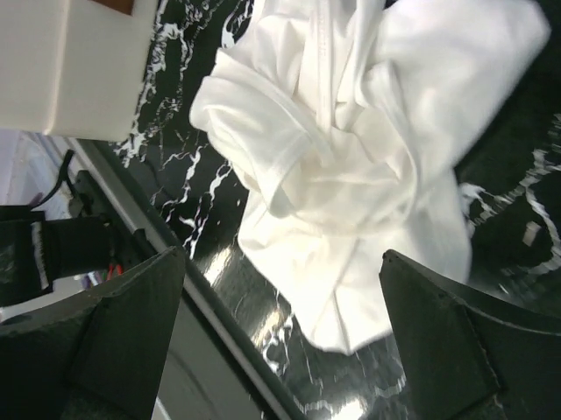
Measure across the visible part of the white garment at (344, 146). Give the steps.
Real size: about 15.5 cm
Endpoints: (195, 97), (456, 184)
Size in the image = sqrt((456 - 195)^2 + (184 - 97)^2) = 275 px
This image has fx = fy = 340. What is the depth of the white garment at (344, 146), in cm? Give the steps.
Distance from the camera = focal length * real size / size in the image = 340 * 15.5 / 275 = 19.2 cm
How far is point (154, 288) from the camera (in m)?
0.12
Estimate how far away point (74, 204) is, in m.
0.43
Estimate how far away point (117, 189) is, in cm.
39.3
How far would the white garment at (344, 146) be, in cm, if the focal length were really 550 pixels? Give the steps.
Distance from the camera = focal length * real size / size in the image = 550 * 15.5 / 275 = 31.0 cm
